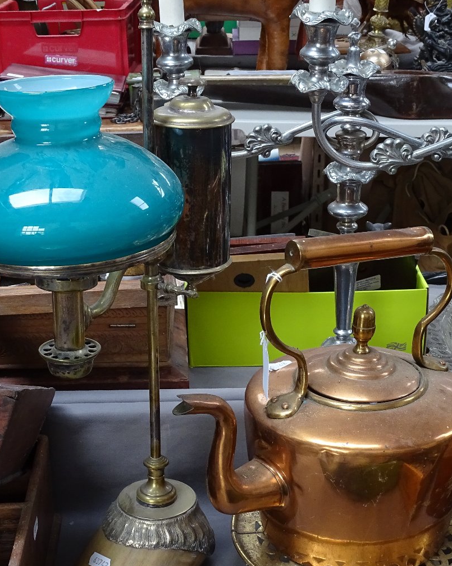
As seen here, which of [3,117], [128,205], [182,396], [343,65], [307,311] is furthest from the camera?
[3,117]

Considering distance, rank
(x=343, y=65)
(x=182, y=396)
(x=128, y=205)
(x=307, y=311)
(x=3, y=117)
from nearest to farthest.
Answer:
1. (x=128, y=205)
2. (x=182, y=396)
3. (x=343, y=65)
4. (x=307, y=311)
5. (x=3, y=117)

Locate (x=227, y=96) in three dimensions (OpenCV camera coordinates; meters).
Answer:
(0.00, -0.37, 1.47)

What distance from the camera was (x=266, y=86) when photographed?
1.42m

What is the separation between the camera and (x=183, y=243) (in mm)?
680

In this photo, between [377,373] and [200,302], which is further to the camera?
[200,302]

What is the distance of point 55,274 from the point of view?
48cm

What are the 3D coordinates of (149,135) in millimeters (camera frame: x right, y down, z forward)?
(-68, -130, 657)

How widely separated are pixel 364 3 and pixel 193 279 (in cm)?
139

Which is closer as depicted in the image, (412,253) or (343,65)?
(412,253)

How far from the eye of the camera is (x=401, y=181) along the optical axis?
181 centimetres

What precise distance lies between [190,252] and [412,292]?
0.57 meters

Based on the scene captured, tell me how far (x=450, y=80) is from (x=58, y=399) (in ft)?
2.98

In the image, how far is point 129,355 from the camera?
99cm

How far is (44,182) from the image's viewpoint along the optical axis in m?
0.48

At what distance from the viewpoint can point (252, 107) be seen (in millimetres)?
1464

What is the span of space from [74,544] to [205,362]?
471mm

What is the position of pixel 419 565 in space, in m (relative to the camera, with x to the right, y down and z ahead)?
(0.17, 0.25, 0.66)

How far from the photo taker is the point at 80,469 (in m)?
0.84

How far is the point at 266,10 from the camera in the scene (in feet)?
4.86

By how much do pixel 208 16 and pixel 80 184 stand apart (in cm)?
116

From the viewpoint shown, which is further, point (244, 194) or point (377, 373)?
point (244, 194)

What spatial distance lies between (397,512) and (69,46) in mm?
1270
